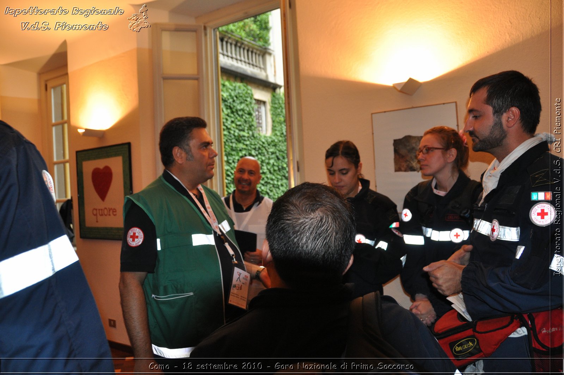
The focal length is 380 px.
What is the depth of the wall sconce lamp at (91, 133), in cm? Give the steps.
Opposite edges: (77, 131), (104, 134)
Physical size ~ 32.1 cm
Size in the image = sqrt((104 - 77)**2 + (134 - 131)**2) = 27 px
Depth = focal length * physical size / size in the image = 380 * 32.1 / 27 = 451.8 cm
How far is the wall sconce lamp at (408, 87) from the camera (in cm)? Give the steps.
Opposite edges: (392, 85), (421, 85)
Physical size ~ 23.2 cm
Size in the image = 421 - 392 = 29 px
Depth = focal length * physical size / size in the image = 380 * 23.2 / 29 = 304.0 cm
